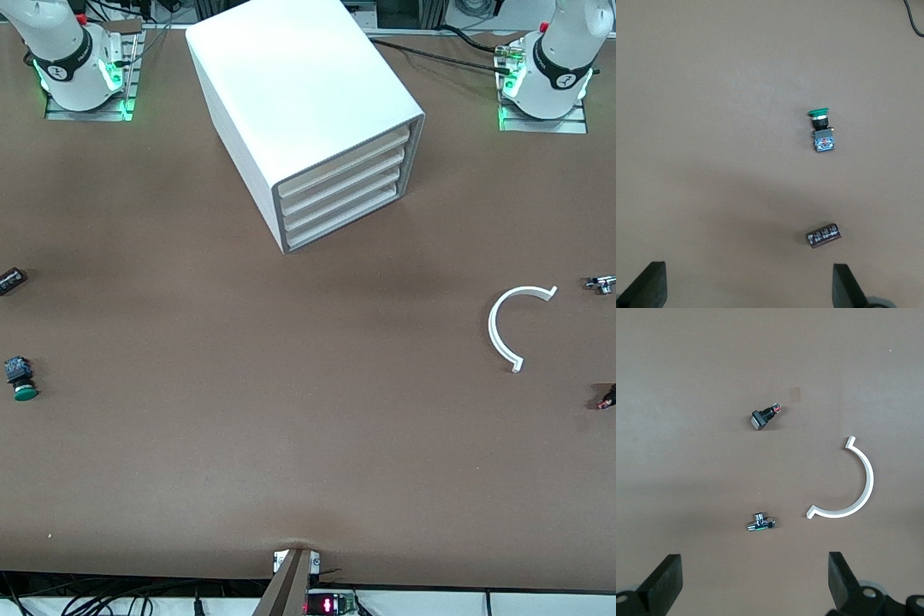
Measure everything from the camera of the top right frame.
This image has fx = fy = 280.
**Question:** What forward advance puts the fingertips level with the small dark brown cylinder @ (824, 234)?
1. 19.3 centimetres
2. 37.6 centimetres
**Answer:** 2

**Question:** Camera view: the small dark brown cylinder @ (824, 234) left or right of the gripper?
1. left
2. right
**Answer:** 2

